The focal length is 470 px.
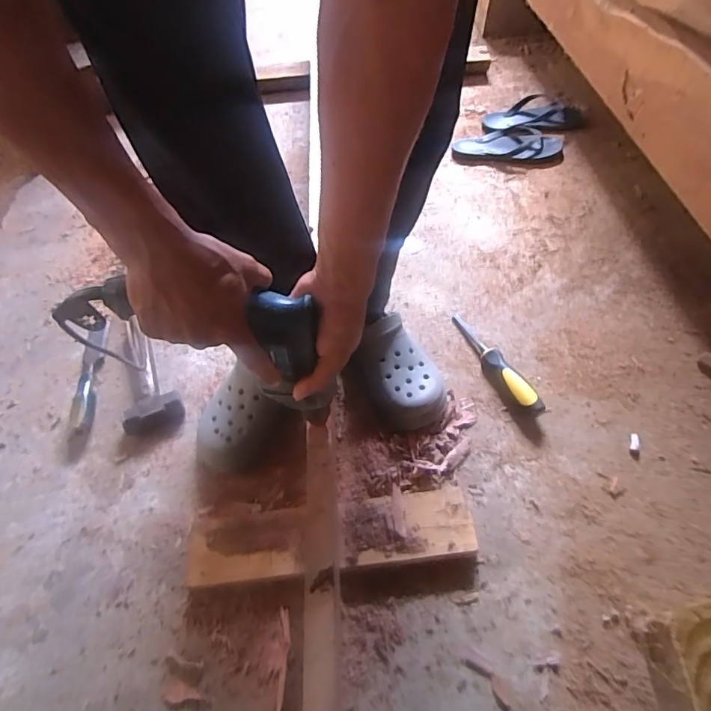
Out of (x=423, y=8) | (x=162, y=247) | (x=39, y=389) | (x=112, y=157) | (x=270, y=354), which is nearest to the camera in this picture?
(x=423, y=8)

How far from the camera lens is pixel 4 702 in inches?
21.59

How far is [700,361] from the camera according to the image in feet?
2.520

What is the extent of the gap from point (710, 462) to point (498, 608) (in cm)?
37.9

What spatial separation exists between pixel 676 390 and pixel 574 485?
25.2cm

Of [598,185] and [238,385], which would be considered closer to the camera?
[238,385]

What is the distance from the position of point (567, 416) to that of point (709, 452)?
7.67 inches

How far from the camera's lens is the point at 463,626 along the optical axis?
57.2 centimetres

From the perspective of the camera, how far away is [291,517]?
2.077ft

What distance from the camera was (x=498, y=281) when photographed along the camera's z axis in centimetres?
90.5

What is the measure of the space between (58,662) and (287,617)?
27.9 cm

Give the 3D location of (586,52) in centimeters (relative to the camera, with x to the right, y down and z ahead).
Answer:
(51.6, -67.8, 106.1)

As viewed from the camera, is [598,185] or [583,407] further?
[598,185]

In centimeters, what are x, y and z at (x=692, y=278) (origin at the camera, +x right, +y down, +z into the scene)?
(63.4, -14.6, 89.3)

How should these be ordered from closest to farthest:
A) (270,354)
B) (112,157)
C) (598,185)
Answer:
1. (112,157)
2. (270,354)
3. (598,185)

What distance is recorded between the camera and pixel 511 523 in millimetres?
640

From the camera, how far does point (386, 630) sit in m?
0.571

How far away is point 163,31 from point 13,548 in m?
0.666

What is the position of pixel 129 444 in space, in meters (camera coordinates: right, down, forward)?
(-0.347, 0.137, 0.730)

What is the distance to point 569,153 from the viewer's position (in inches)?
44.72

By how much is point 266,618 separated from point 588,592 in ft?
1.303

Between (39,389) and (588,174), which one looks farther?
(588,174)

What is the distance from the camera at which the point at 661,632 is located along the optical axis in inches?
18.69
